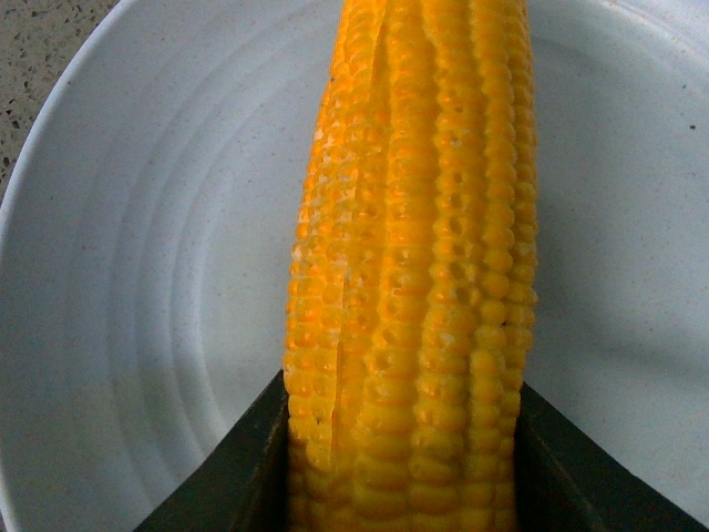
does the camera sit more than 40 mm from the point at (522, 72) yes
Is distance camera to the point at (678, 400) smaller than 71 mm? no
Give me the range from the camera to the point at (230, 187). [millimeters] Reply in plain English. Along the camera's viewing axis, the point at (230, 187) is 124 mm out.
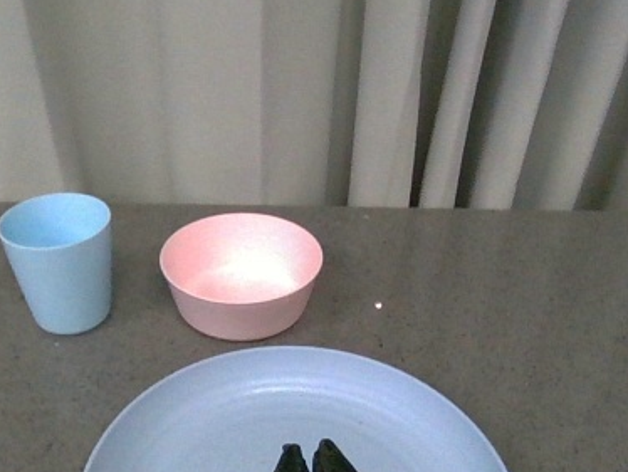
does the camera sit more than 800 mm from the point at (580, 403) no
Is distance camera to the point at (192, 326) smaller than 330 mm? no
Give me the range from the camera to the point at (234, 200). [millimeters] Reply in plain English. Along the camera's viewing axis, the point at (234, 200) is 661 mm out.
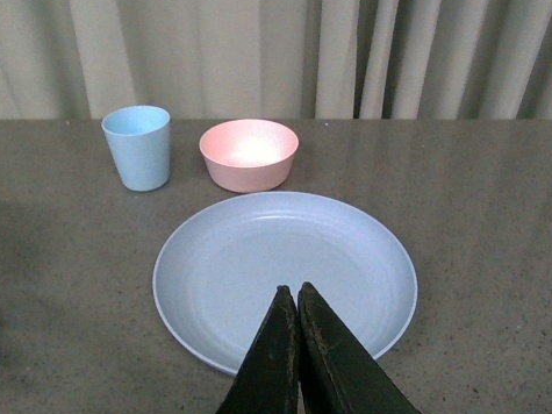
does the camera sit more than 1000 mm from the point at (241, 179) no
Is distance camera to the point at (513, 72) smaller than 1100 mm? yes
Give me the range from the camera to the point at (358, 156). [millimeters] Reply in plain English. Along the camera's viewing axis, the point at (358, 156) is 640 mm out.
